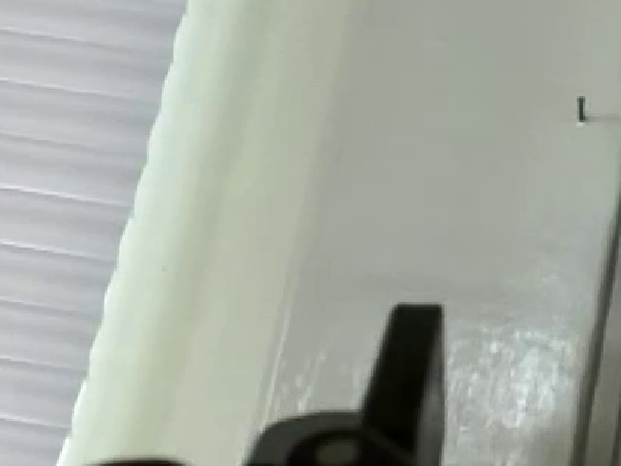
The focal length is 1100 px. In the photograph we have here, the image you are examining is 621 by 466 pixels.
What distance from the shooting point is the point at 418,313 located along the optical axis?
150mm

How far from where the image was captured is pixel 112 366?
0.431 meters

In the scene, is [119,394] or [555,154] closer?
[555,154]

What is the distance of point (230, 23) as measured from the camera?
18.21 inches

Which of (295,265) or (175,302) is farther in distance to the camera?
(175,302)

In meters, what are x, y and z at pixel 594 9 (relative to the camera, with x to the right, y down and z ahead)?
(0.082, -0.065, 0.311)

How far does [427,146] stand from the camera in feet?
1.021

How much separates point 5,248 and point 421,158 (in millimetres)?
202

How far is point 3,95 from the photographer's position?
1.525 ft

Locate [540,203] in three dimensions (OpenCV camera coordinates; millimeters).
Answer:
(64, -8, 301)

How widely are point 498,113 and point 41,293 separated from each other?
210 millimetres

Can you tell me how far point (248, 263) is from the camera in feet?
1.417

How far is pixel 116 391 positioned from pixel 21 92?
0.413ft

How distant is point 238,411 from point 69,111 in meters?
0.137

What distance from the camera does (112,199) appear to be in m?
0.446

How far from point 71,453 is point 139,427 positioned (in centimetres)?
2.5

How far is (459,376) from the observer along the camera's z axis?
296 mm

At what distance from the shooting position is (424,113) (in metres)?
0.314

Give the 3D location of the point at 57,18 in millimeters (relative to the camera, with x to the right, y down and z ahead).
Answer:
(-98, -86, 468)

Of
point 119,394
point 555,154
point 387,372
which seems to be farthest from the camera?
point 119,394

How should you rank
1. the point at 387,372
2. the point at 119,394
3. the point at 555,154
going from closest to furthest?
the point at 387,372 → the point at 555,154 → the point at 119,394

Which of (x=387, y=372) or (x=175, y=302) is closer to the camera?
(x=387, y=372)

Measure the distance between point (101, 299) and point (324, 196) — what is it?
0.151 metres
